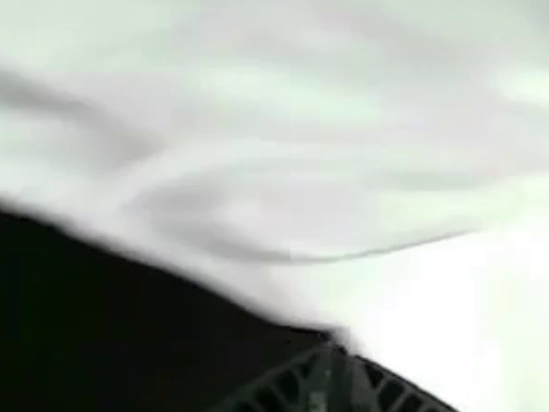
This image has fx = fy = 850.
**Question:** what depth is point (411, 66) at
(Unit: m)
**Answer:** Around 0.16m.

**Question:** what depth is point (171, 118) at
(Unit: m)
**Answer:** Around 0.16m.

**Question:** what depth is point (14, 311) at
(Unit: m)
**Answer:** Around 0.19m.

